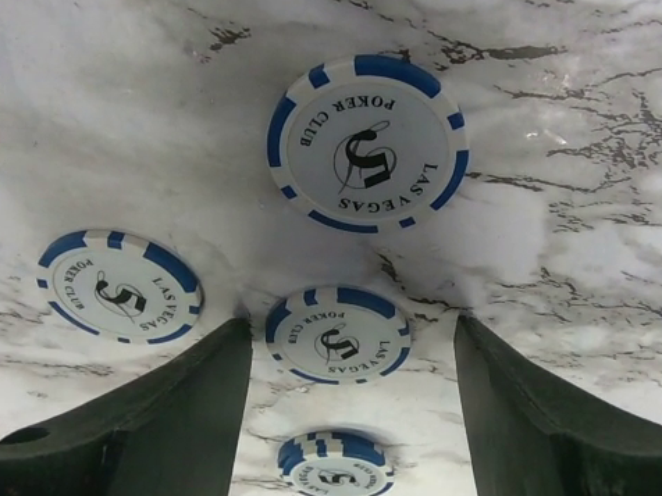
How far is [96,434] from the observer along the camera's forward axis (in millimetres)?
75

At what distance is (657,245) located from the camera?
4.81 inches

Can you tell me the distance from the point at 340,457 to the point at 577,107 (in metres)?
0.136

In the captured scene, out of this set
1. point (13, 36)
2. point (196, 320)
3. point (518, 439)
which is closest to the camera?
point (518, 439)

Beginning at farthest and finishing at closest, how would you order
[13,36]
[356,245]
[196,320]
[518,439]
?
[196,320] → [356,245] → [13,36] → [518,439]

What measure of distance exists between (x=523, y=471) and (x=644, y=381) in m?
0.108

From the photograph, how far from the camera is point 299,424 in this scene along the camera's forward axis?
188mm

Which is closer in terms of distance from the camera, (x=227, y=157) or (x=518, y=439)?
(x=518, y=439)

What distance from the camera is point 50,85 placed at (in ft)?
0.350

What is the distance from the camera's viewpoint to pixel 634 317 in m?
0.140

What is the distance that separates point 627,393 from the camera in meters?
0.164

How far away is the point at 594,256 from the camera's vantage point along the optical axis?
4.96 inches

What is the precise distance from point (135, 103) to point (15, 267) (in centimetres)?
6.3

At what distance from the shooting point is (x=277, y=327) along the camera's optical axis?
0.150 meters

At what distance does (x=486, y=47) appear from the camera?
0.311ft

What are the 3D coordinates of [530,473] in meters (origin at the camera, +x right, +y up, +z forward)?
(0.028, -0.032, 0.074)

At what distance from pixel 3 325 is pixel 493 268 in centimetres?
13.5

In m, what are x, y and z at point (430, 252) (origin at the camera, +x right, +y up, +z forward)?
(0.024, -0.001, 0.129)

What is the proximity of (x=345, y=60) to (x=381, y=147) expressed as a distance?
0.019m

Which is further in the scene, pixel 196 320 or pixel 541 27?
pixel 196 320

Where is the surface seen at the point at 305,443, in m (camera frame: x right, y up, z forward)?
(-0.009, -0.068, 0.190)

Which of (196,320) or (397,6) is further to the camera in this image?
(196,320)
